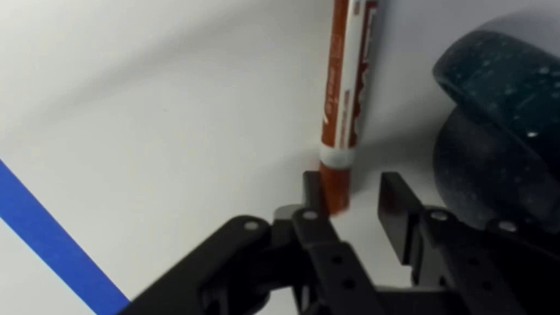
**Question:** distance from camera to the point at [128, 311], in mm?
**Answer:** 87

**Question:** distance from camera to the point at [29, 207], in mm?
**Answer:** 208

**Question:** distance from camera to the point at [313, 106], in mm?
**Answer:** 193

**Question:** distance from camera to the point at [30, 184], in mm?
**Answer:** 202

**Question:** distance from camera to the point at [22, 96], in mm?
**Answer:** 181

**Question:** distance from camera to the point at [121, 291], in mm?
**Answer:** 237

